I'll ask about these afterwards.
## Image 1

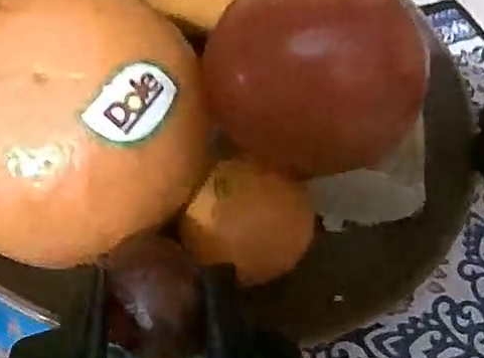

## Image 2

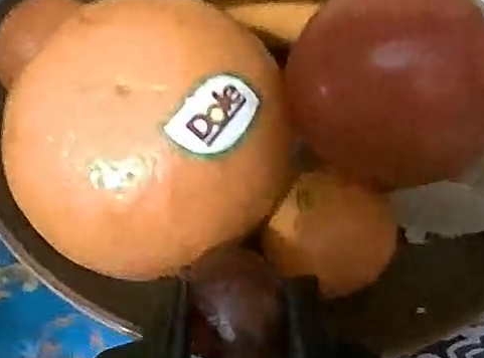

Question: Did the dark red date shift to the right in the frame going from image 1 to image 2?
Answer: Yes

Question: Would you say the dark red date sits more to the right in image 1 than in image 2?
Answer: No

